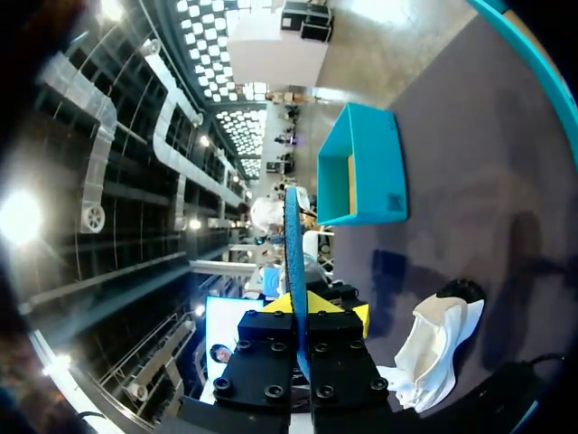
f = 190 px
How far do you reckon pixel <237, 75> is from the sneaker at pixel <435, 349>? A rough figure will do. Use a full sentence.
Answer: Measured in 3D, the distance from pixel <237, 75> to the sneaker at pixel <435, 349> is 6.8 m.
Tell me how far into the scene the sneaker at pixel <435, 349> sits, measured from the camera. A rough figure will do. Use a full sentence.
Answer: The camera sees the sneaker at pixel <435, 349> at a depth of 0.2 m.
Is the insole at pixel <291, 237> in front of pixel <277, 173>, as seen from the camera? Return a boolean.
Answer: True
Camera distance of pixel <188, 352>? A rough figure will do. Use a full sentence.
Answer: The camera's distance to pixel <188, 352> comes out to 4.9 m.
